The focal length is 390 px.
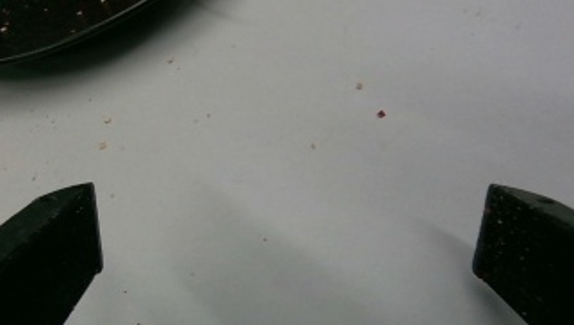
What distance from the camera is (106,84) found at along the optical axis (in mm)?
169

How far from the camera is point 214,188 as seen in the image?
131 millimetres

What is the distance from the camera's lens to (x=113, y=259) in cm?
12.1

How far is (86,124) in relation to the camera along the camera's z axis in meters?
0.157

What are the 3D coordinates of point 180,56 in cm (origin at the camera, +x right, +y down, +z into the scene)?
(-4.8, -4.8, 17.2)

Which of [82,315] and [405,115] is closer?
[82,315]

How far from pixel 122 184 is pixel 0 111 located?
8.7 centimetres

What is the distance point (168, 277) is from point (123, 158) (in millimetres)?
54

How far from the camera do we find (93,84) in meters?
0.170

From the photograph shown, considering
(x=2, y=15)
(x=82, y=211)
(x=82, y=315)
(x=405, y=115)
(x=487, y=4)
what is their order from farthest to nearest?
(x=2, y=15), (x=487, y=4), (x=405, y=115), (x=82, y=315), (x=82, y=211)

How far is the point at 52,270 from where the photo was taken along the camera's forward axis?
2.55 inches

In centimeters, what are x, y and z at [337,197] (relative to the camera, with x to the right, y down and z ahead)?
(1.6, 1.1, 12.3)

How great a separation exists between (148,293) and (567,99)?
145 millimetres

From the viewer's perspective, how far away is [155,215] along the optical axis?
0.128 m

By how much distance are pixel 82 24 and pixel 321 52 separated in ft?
0.359

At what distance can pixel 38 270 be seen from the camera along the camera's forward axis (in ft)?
0.199

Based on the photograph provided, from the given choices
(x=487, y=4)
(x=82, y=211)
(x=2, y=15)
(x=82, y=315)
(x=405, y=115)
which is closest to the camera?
(x=82, y=211)

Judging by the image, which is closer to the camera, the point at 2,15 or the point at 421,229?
the point at 421,229

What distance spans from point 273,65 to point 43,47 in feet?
0.316

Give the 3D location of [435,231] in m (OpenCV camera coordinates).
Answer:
(0.042, 0.019, 0.113)

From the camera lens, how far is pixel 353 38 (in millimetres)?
162

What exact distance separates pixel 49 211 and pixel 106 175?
76 millimetres

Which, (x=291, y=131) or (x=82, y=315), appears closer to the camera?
(x=82, y=315)
